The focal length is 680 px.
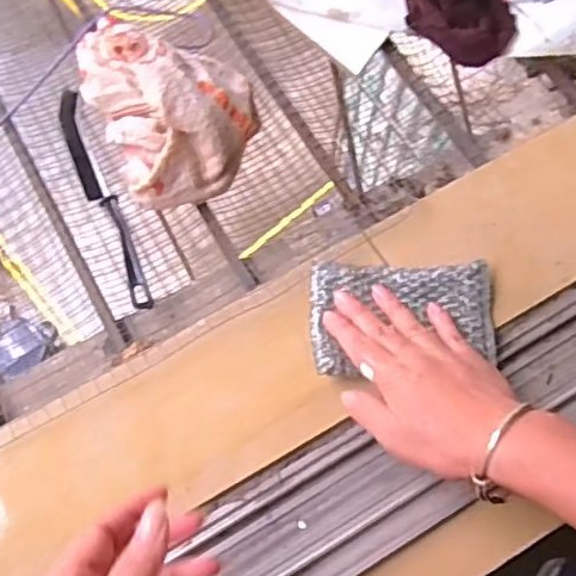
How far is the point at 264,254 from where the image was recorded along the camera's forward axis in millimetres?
547

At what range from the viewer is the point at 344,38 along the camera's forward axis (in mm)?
598

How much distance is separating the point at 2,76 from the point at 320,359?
15.18 inches

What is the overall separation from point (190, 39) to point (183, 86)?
11.0 cm

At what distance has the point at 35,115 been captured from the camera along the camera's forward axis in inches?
23.05

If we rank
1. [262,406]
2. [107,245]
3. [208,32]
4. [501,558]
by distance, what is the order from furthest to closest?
[208,32], [107,245], [262,406], [501,558]

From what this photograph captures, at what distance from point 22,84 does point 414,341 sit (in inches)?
16.26

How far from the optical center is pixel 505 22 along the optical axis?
1.955ft

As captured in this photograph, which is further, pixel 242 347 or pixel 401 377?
pixel 242 347

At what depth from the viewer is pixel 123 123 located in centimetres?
52.9

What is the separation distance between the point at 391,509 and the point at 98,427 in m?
0.207

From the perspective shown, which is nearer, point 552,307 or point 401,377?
point 401,377

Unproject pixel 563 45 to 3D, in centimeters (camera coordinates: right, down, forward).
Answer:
(22.8, -20.1, 57.5)

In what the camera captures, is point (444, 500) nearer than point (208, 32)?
Yes

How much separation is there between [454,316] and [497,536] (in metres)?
0.148

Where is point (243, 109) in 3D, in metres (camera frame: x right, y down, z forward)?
(-0.037, -0.149, 0.565)

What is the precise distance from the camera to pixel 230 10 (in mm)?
627

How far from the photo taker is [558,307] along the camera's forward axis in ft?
1.694

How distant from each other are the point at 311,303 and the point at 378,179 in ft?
0.453

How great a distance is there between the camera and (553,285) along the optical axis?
510mm

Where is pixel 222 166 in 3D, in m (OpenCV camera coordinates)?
(-0.052, -0.096, 0.536)

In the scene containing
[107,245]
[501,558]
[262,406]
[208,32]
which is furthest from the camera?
[208,32]

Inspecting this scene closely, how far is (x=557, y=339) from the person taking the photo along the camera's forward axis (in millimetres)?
508
